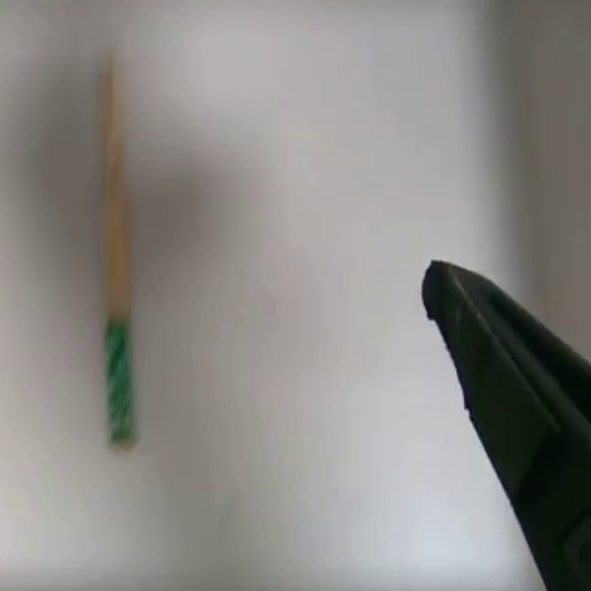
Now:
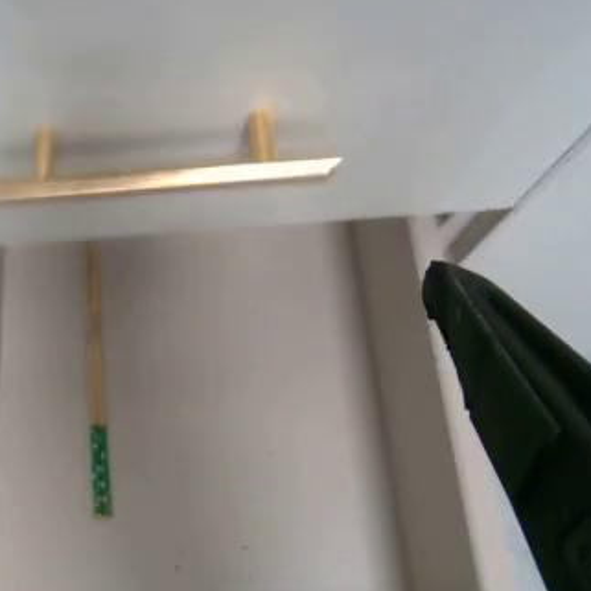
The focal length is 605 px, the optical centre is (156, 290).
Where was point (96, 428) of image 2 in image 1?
[113, 324]
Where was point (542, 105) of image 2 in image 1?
out of view
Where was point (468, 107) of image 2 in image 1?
out of view
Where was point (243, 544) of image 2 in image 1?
[316, 494]
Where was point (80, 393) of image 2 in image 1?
[90, 274]
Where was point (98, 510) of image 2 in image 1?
[114, 438]
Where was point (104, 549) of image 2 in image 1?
[118, 490]
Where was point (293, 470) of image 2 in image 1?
[392, 397]
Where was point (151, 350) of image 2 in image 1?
[194, 220]
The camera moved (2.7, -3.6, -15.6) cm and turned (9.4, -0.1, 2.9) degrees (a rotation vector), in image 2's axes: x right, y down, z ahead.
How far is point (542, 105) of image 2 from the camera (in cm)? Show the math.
In image 1: out of view, so can't triangulate
Estimated depth ≈ 26.1 cm
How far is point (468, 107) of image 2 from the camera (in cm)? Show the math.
In image 1: out of view, so can't triangulate
Estimated depth ≈ 25.7 cm
